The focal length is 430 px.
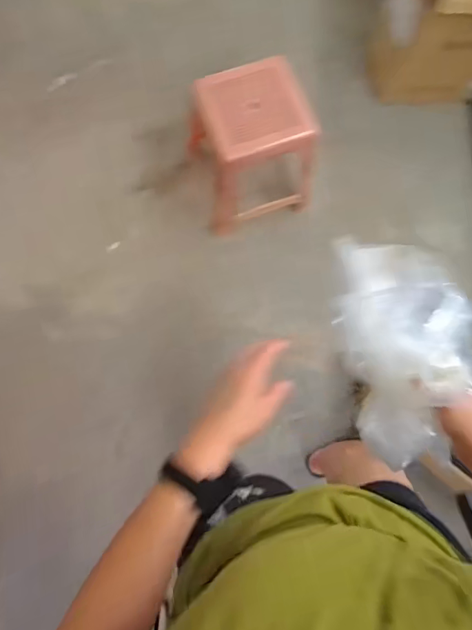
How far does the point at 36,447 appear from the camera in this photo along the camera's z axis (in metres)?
1.458

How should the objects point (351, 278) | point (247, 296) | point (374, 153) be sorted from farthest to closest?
point (247, 296), point (374, 153), point (351, 278)

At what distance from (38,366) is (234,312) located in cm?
69.7

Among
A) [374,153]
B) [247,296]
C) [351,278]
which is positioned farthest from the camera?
[247,296]

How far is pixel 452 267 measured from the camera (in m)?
1.496

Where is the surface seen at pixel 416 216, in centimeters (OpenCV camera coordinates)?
(64.6, -35.7, 149.0)

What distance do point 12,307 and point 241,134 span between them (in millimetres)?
951

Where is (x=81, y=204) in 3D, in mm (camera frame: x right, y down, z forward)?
(-554, -405, 1524)

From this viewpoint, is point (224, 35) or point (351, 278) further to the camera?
point (224, 35)

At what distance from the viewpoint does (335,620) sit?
270 mm

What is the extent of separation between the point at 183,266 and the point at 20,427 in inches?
28.97

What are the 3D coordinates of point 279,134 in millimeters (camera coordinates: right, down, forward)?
(115, -481, 1085)

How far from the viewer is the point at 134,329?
1611 millimetres

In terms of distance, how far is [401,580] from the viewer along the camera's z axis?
0.306 metres

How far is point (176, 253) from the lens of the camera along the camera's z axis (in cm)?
158.6

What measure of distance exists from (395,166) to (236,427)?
128.6 cm

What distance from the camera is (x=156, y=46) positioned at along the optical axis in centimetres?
158.0

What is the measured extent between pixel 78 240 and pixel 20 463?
0.733 m

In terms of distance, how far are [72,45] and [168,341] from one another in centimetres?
119.2

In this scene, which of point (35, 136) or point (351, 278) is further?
point (35, 136)

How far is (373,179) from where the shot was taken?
149.3 centimetres

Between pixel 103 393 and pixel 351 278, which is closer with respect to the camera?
pixel 351 278

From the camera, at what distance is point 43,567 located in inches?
55.22
